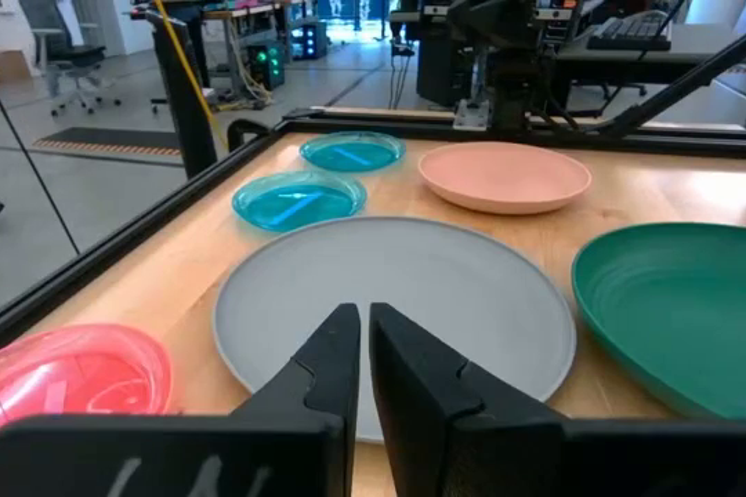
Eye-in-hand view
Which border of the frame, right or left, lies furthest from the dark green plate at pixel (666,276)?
left
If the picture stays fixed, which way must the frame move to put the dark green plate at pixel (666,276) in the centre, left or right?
right
